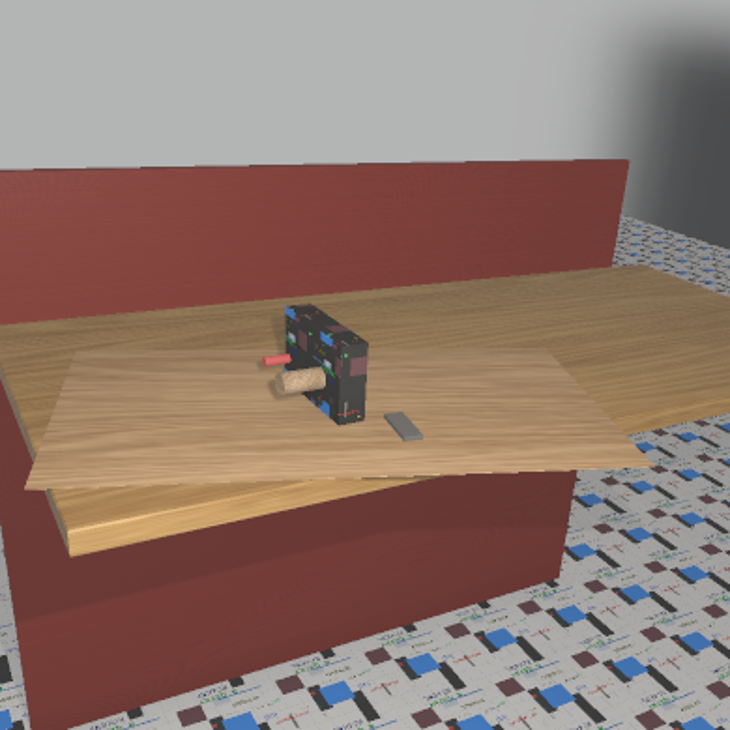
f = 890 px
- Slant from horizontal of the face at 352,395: 90 degrees
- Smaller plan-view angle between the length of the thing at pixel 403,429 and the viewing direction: 20 degrees
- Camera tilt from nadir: 68 degrees
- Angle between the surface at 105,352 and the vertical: 90 degrees
